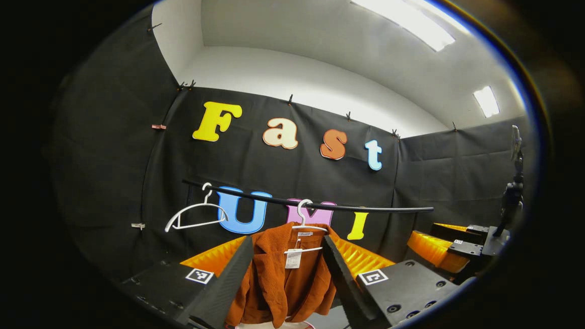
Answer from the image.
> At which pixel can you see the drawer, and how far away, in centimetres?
I can't find the drawer in this picture.
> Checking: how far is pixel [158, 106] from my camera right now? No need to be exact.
78 cm.
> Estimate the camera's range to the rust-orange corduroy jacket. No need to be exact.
34 cm.
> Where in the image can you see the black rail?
[353, 208]
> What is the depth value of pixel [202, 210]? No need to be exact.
81 cm.
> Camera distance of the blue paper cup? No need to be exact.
I can't tell, because I don't see any blue paper cup.
